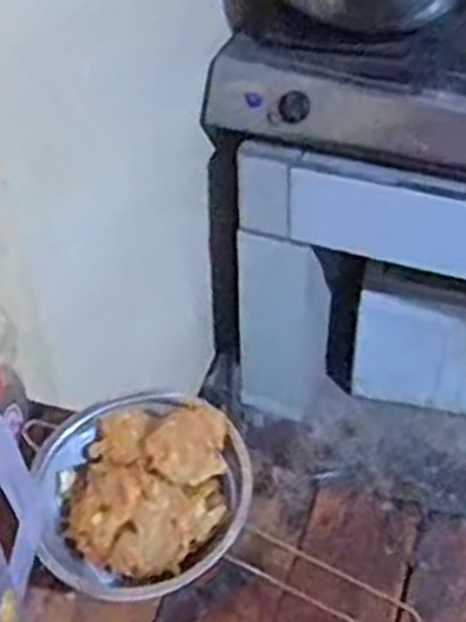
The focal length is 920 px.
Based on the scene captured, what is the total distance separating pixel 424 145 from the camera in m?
1.408

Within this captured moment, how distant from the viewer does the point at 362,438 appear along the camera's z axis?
1.901 meters

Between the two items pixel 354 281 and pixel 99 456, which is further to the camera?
pixel 354 281

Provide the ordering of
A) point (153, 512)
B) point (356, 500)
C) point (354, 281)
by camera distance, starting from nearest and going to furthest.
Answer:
point (153, 512), point (356, 500), point (354, 281)

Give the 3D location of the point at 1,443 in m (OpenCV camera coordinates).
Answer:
(-0.153, 0.087, 0.605)

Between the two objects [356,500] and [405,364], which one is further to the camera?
[405,364]

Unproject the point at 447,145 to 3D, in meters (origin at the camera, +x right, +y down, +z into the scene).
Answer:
(0.319, -0.247, 1.388)

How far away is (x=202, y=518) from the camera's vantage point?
69.9 centimetres

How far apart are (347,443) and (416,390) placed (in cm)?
18.1

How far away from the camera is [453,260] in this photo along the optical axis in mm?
1477

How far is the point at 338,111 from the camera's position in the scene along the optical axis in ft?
4.728

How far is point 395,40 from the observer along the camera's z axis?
4.443 feet

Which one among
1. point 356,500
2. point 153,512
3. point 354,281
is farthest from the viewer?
point 354,281

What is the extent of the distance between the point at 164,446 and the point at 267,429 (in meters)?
1.210

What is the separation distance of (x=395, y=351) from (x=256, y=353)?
0.271 meters

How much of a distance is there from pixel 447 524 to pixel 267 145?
2.740 ft

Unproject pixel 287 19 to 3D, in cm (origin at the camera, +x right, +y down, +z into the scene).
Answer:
(8.6, -45.9, 145.1)

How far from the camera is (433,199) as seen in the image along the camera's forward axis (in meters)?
1.420

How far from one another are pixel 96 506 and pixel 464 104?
897mm

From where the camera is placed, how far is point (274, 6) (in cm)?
145.2

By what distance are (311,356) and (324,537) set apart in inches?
42.57

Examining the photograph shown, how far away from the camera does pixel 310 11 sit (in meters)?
1.360
